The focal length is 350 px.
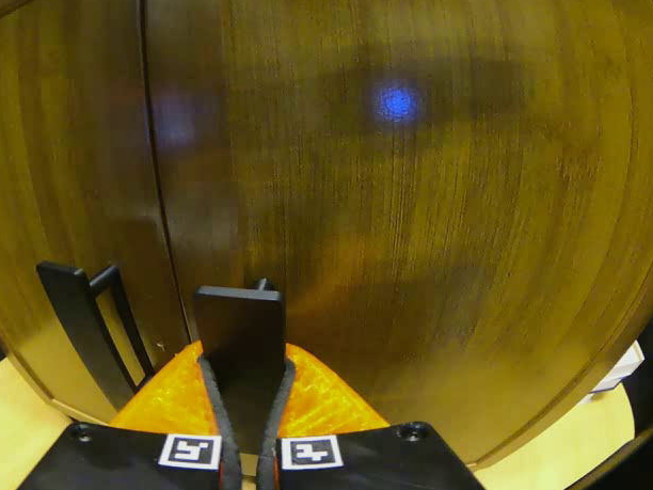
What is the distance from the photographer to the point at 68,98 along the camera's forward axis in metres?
0.095

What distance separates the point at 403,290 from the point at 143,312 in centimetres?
12.1

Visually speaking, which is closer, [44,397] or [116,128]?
[116,128]

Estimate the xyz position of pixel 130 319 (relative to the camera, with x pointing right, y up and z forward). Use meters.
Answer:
(-0.094, -0.046, 0.147)

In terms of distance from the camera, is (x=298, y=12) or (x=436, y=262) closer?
(x=298, y=12)

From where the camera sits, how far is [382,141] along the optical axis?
0.103m

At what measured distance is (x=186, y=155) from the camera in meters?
0.106

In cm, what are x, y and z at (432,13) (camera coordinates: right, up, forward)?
(3.9, 7.7, 8.0)

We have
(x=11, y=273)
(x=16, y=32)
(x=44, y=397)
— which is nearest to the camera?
(x=16, y=32)

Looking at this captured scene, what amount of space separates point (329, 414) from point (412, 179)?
0.086 metres

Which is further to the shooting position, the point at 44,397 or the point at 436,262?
the point at 44,397

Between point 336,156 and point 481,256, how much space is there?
0.070 metres

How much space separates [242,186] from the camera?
0.112 m

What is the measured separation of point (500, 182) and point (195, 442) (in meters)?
0.127

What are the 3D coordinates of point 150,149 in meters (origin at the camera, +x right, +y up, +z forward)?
(-0.062, 0.038, 0.106)

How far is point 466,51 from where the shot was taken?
0.086 metres

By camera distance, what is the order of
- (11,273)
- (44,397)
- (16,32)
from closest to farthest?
(16,32)
(11,273)
(44,397)

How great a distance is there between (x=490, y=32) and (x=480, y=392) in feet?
0.642

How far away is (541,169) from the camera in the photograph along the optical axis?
0.356ft

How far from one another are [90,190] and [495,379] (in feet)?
0.756

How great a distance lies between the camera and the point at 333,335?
5.79 inches

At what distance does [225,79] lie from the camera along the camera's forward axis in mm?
93

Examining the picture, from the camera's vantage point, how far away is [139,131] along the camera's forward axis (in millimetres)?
102
